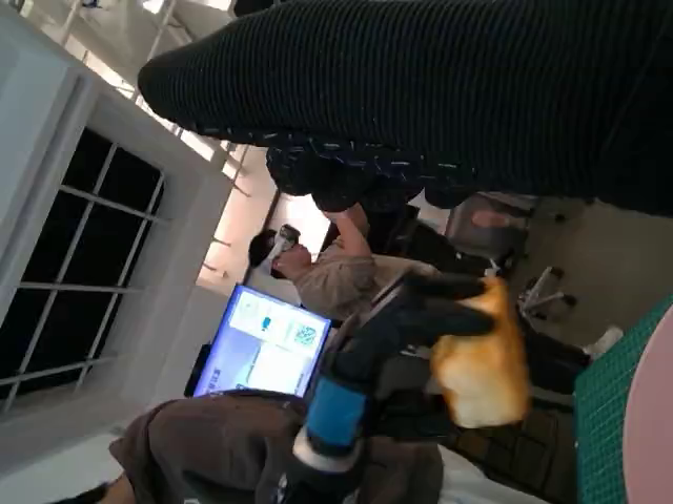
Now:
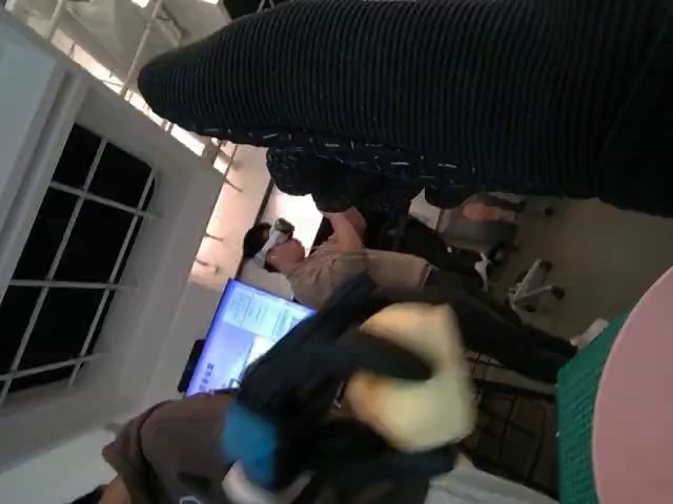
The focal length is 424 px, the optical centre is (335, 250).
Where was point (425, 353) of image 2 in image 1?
moved
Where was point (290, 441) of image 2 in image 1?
moved
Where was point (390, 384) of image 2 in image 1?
moved
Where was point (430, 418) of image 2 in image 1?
moved
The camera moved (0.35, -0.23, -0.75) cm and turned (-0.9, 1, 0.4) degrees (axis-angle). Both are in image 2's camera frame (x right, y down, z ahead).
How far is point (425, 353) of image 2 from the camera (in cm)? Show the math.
Match in image 1: it moved, so can't triangulate
Depth by eye ≈ 19.9 cm
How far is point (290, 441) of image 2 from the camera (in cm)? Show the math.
Match in image 1: it moved, so can't triangulate
Depth by eye ≈ 23.7 cm
